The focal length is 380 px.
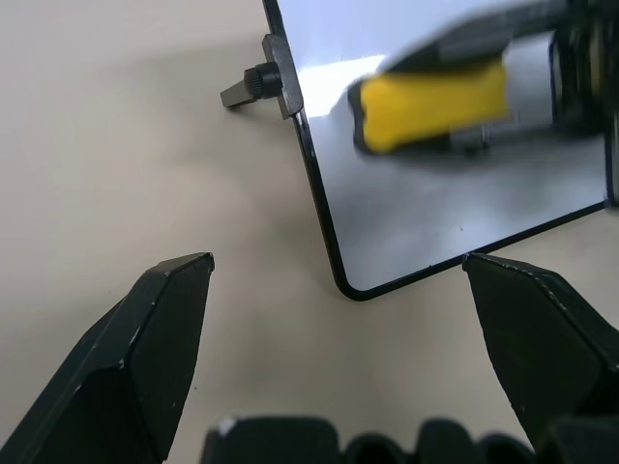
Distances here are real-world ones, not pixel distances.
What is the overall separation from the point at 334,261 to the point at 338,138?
0.056 m

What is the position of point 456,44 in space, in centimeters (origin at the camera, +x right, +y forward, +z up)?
(6.8, 17.5, 8.8)

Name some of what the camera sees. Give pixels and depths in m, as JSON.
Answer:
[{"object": "eraser", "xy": [435, 101], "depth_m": 0.179}]

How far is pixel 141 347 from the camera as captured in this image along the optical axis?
62 mm

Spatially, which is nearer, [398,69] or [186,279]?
[186,279]

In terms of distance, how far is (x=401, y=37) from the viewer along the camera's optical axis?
171 mm

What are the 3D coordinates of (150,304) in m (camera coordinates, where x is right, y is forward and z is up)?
(-0.028, 0.068, -0.012)

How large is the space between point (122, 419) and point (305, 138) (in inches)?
5.16

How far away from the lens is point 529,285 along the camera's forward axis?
76 millimetres

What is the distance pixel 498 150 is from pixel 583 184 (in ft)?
0.212

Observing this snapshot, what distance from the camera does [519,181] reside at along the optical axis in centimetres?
20.1

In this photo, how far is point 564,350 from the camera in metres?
0.066

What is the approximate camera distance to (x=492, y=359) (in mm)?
90

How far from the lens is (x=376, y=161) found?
17.7 centimetres

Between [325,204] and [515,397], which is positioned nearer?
[515,397]

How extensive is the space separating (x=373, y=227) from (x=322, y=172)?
36 mm

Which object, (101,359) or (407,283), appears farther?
(407,283)

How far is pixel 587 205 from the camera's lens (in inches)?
8.61
